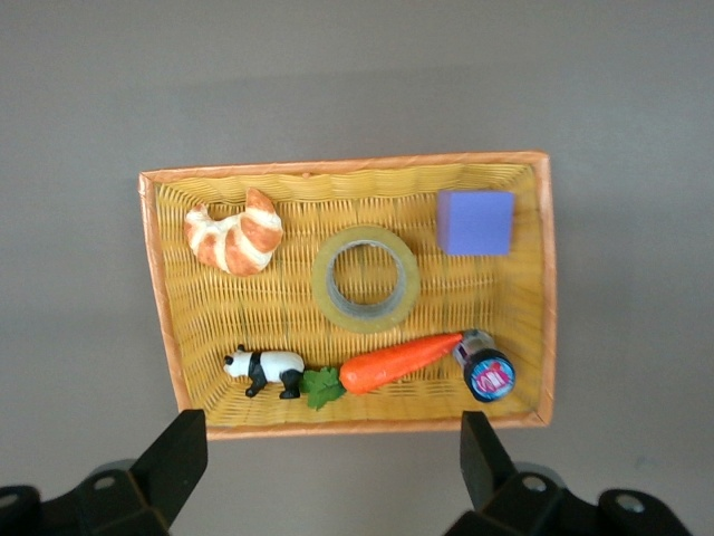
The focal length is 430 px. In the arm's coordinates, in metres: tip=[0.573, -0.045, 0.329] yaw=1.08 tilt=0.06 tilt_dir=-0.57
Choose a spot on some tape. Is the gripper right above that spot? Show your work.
Tape: pixel (355, 317)
Where the gripper would land: (353, 284)
Error right in the picture ~ 0.002 m
Error up in the picture ~ -0.026 m
Picture right, in the arm's axes = (cos(yaw), sin(yaw)) = (cos(1.08), sin(1.08)) = (0.471, 0.882)
Picture up, in the arm's axes = (-sin(yaw), cos(yaw)) = (-0.882, 0.471)
Move = error right * picture right + error up * picture up = 0.002 * (0.471, 0.882) + (-0.026) * (-0.882, 0.471) = (0.024, -0.010) m
Target = tip + move = (0.573, -0.045) + (0.024, -0.010) = (0.597, -0.055) m
Length of the move = sqrt(0.024**2 + (-0.010)**2) = 0.026 m
Lined up (within 0.02 m)? 0.026 >= 0.02, so no
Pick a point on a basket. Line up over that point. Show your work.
Basket: pixel (212, 312)
Where the gripper would land: (353, 284)
Error right in the picture ~ -0.161 m
Error up in the picture ~ -0.028 m
Picture right, in the arm's axes = (cos(yaw), sin(yaw)) = (cos(1.08), sin(1.08)) = (0.471, 0.882)
Picture up, in the arm's axes = (-sin(yaw), cos(yaw)) = (-0.882, 0.471)
Move = error right * picture right + error up * picture up = -0.161 * (0.471, 0.882) + (-0.028) * (-0.882, 0.471) = (-0.051, -0.155) m
Target = tip + move = (0.573, -0.045) + (-0.051, -0.155) = (0.522, -0.200) m
Length of the move = sqrt((-0.051)**2 + (-0.155)**2) = 0.163 m
Lined up before moving (within 0.02 m)? 0.163 >= 0.02, so no
